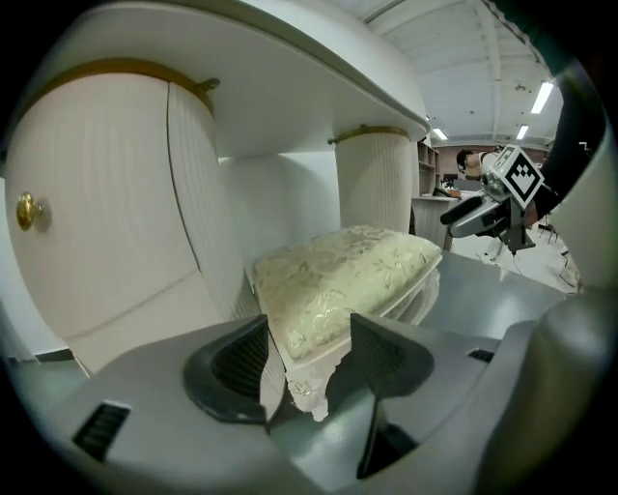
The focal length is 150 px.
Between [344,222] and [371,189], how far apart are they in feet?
0.561

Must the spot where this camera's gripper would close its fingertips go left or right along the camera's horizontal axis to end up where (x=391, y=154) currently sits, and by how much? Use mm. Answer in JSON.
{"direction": "right", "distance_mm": 239}

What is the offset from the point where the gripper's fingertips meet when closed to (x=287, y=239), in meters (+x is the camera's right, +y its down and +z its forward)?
(-0.132, -0.081, 0.616)

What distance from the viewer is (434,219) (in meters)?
1.103

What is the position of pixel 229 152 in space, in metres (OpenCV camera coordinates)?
(-0.282, -0.316, 0.410)

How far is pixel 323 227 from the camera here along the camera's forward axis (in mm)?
826

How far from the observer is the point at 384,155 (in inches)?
15.06

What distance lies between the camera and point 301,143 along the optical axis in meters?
0.482

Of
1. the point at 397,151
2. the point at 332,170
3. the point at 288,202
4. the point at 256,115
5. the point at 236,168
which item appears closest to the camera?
the point at 256,115

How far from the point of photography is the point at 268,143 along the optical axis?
42.3cm

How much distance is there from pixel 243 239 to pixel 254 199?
0.182 metres

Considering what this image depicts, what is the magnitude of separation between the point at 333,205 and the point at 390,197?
43.1 centimetres

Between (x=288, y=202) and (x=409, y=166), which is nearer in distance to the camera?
(x=409, y=166)

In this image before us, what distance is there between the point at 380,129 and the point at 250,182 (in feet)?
1.734

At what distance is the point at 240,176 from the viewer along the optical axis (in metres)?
0.544

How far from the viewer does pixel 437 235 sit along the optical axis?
3.681 ft

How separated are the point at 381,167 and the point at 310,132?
24.7cm

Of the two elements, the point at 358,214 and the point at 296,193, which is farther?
the point at 296,193

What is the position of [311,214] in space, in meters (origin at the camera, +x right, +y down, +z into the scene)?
(-0.003, -0.164, 0.769)

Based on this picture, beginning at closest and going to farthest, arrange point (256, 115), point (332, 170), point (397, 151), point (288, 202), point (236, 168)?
point (256, 115) < point (397, 151) < point (236, 168) < point (288, 202) < point (332, 170)

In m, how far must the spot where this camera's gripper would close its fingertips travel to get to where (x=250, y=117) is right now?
0.366

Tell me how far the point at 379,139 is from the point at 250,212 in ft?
1.849

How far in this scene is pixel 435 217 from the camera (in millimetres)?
1082

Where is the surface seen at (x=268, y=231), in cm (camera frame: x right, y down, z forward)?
(-20.2, -6.3, 66.8)

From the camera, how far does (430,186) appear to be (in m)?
1.452
